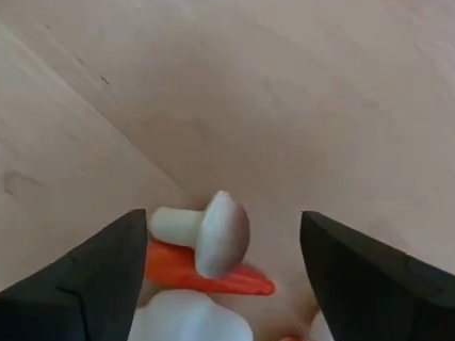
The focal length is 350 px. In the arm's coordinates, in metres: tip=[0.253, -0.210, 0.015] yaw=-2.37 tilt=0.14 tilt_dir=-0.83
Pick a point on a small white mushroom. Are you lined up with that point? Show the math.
Small white mushroom: pixel (208, 232)
Going straight down, the gripper lands at: (224, 217)
Gap right in the image ≈ -0.006 m
Gap up in the image ≈ -0.004 m
Image right, in the arm's axes = (cos(yaw), sin(yaw)) = (cos(-2.37), sin(-2.37)) = (-0.717, -0.697)
Image up, in the arm's axes = (-sin(yaw), cos(yaw)) = (0.697, -0.717)
Move = gap right × image right + gap up × image up = -0.006 × (-0.717, -0.697) + (-0.004) × (0.697, -0.717) = (0.002, 0.007) m
Target = tip + move = (0.253, -0.210) + (0.002, 0.007) = (0.255, -0.203) m
Distance to move = √(0.002² + 0.007²) = 0.007 m
Lined up (within 0.02 m)? 0.007 < 0.02, so yes
